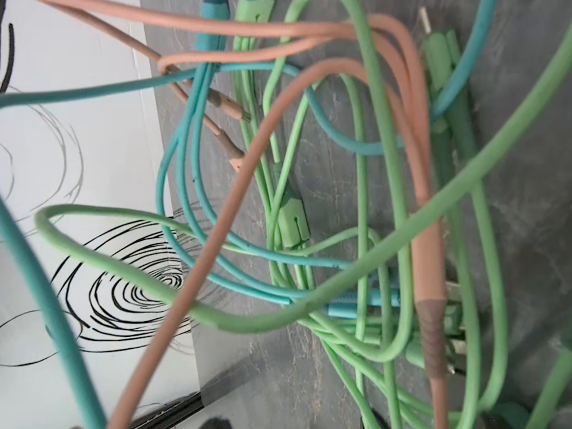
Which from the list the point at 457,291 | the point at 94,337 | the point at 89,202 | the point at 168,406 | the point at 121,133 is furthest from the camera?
the point at 168,406

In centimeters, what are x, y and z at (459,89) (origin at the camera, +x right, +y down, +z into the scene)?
(4.4, -3.0, 9.2)

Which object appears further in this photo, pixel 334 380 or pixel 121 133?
pixel 121 133

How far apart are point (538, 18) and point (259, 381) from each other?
39.0cm

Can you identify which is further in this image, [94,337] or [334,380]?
[94,337]

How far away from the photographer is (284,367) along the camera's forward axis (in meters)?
0.317

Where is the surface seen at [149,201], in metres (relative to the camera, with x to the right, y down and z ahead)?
(-0.184, -0.017, 0.581)

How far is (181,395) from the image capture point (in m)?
0.995

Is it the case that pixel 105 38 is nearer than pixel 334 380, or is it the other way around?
pixel 334 380

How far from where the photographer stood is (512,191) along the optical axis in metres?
0.093

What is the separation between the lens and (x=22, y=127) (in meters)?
0.449

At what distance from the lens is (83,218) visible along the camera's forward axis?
55.6cm

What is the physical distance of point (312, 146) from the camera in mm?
178

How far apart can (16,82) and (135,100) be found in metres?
0.102

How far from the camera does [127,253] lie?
63.0cm

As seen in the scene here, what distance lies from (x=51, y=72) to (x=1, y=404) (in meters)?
0.561

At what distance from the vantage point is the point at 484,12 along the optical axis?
0.082 m

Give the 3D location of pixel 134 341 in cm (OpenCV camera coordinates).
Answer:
(-27.0, 21.8, 77.4)

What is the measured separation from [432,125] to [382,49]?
0.078 ft

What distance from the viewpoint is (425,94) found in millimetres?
95

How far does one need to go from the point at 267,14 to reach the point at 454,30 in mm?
89

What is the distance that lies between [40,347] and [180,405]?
1.356 feet

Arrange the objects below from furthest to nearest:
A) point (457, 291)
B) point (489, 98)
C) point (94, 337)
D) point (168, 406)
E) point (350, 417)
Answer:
point (168, 406) > point (94, 337) > point (350, 417) > point (457, 291) > point (489, 98)
